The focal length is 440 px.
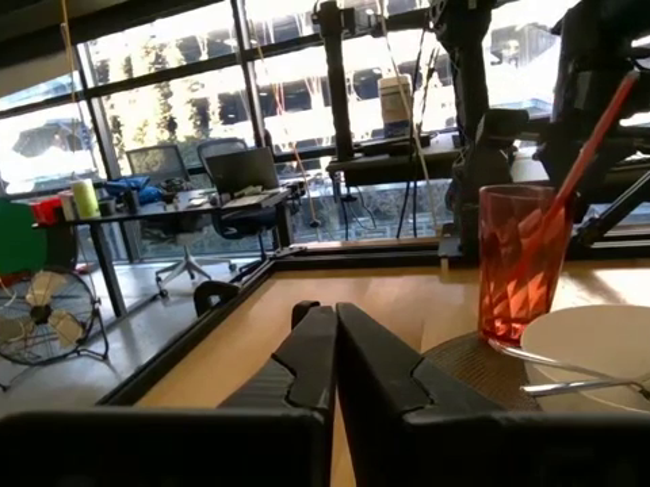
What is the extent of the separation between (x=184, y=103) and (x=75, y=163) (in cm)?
107.4

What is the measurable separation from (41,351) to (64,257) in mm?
558

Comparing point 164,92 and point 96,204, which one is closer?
point 96,204

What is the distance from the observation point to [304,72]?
2.760 m

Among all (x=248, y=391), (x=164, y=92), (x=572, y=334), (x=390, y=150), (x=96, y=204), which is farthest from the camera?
(x=164, y=92)

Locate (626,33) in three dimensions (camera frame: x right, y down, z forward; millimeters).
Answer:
(276, -193, 420)

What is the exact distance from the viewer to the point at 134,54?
9.802 ft

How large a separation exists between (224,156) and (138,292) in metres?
1.224

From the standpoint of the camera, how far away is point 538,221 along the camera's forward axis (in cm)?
41.0

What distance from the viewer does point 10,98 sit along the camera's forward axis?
323.9 cm

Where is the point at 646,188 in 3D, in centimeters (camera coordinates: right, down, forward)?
(42.6, -7.3, 60.7)

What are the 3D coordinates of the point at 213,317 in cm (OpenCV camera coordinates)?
(-16.2, 10.7, 62.2)

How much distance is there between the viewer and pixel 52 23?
2.945 meters

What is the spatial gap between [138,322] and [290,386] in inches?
96.63

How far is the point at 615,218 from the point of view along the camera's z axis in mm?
619

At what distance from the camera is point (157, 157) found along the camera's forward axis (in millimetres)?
2787

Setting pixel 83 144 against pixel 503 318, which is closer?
pixel 503 318

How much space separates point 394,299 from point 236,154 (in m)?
1.403

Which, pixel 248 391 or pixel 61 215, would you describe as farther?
pixel 61 215

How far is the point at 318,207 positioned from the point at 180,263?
0.941 meters

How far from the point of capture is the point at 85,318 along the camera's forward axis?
1915 mm

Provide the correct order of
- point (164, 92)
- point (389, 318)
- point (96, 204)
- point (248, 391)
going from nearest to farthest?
point (248, 391) < point (389, 318) < point (96, 204) < point (164, 92)

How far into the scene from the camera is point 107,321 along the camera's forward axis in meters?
2.321
